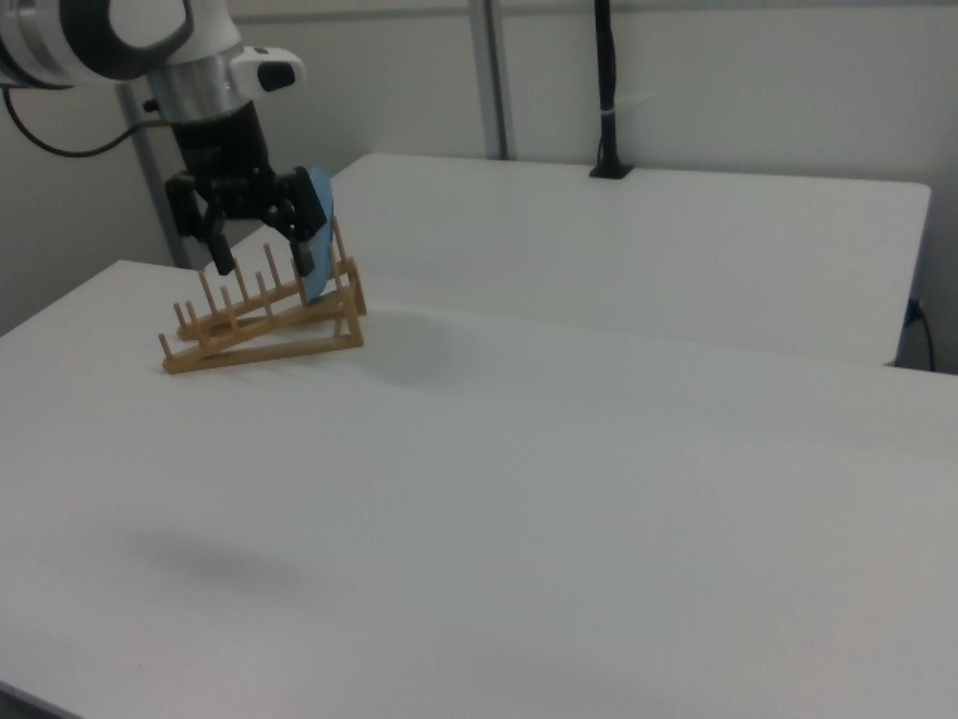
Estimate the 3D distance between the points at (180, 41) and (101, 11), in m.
0.077
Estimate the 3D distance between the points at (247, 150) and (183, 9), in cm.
13.7
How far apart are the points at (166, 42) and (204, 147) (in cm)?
11.4
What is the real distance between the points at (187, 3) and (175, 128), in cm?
12.7
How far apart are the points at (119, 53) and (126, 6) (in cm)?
3.3
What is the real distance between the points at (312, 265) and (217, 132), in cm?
15.3
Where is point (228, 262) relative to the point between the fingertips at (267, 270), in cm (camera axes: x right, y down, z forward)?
-4.2, -0.9, 1.2
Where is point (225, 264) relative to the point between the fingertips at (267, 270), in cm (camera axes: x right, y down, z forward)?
-4.4, -0.7, 0.7
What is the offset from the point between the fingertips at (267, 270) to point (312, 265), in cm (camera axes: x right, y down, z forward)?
4.9, -0.2, -2.6
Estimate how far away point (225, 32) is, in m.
0.763
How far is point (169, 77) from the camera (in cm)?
75.5
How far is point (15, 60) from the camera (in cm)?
69.1
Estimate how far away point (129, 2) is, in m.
0.663
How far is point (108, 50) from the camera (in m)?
0.663
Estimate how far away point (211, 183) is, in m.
0.847
